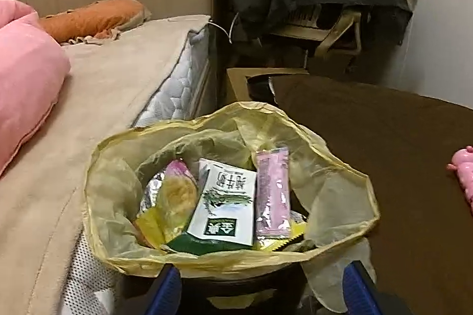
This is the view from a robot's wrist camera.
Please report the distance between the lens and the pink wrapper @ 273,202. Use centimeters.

31.4 cm.

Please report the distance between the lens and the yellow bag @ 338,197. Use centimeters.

28.0 cm.

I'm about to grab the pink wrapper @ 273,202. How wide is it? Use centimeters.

Approximately 3.4 cm.

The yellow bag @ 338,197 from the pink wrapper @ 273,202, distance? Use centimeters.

roughly 6.8 cm

